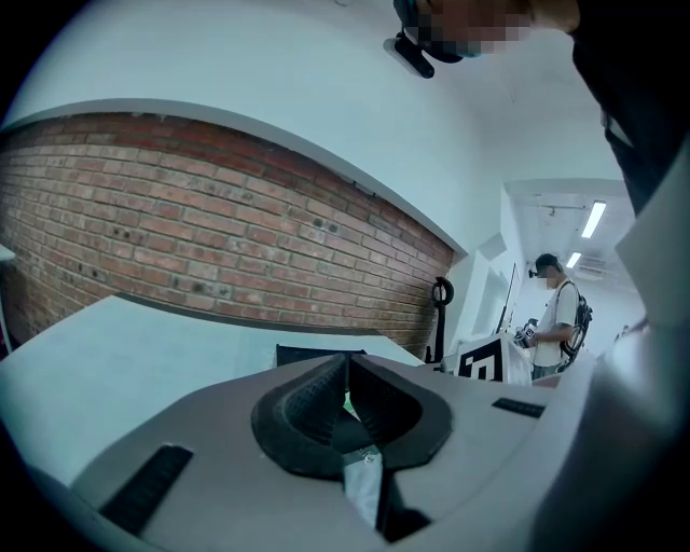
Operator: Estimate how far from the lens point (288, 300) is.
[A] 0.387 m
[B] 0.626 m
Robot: B
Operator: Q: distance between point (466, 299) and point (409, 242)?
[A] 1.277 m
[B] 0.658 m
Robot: B
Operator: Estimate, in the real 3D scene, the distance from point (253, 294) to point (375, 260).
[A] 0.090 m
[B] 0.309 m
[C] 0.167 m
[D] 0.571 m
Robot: D
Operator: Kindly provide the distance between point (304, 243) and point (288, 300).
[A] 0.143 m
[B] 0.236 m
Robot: B
